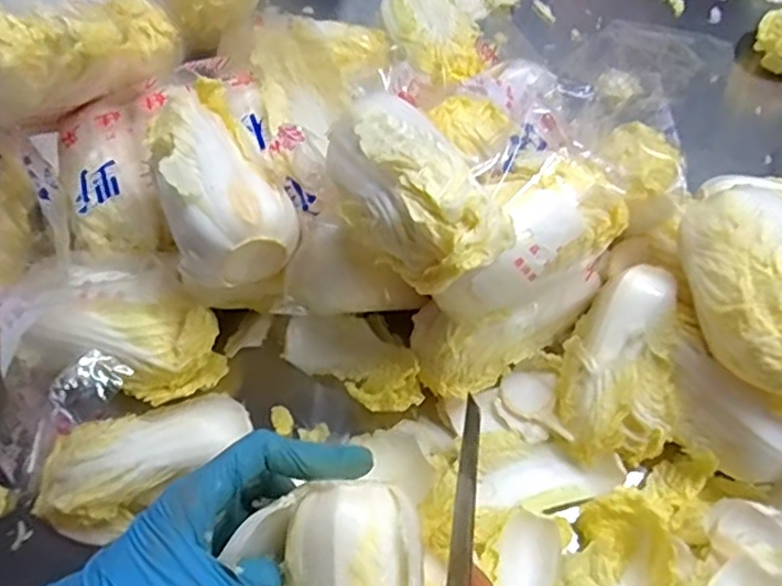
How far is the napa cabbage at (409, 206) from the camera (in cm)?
34.1
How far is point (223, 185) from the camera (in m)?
0.381
